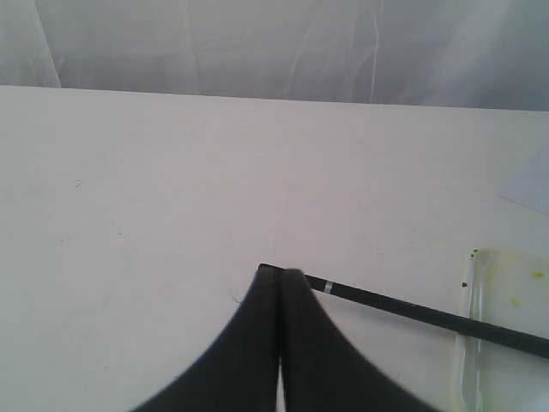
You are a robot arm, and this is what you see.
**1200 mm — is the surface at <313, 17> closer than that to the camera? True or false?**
True

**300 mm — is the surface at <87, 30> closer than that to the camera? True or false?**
False

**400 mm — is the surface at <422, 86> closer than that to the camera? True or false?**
False

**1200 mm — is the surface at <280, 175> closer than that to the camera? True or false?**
True

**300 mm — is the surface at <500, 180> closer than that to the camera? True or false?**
False

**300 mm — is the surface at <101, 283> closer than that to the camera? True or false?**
False

